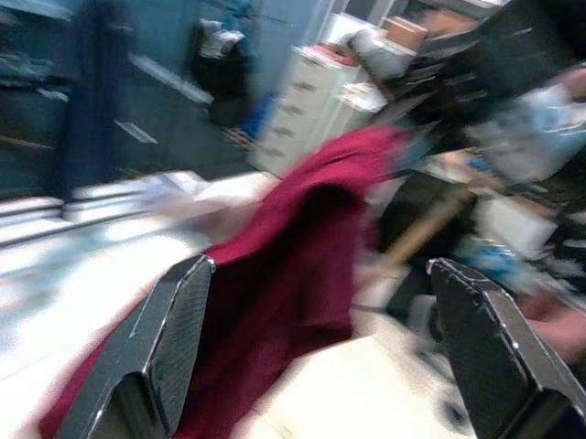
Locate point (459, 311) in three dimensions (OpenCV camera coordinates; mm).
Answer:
(41, 24, 93)

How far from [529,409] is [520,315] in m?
0.018

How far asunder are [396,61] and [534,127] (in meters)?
0.084

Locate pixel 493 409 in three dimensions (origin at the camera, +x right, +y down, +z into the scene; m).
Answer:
(0.040, 0.039, 0.075)

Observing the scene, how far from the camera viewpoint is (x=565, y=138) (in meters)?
0.223

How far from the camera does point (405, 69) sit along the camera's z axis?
0.630 ft

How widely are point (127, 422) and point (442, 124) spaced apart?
18.0 cm

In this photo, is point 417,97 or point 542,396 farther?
point 417,97

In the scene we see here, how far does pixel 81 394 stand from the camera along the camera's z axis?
0.065 metres

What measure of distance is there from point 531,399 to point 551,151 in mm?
190

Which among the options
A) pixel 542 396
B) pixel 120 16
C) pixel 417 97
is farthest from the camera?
pixel 120 16

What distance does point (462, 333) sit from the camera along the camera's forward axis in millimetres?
90

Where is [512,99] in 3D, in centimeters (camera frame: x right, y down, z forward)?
(10.0, -5.5, 17.2)

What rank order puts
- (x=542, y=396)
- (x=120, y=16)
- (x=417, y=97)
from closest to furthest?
(x=542, y=396) < (x=417, y=97) < (x=120, y=16)

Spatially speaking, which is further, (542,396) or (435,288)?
(435,288)

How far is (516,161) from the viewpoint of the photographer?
201 millimetres

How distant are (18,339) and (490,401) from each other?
108.8 cm

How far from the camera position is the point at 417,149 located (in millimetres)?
187

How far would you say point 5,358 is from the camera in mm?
839

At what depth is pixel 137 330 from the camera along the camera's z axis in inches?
2.93

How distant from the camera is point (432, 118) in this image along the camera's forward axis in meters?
0.186

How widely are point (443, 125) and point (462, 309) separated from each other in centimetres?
12.3

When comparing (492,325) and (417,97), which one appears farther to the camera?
(417,97)
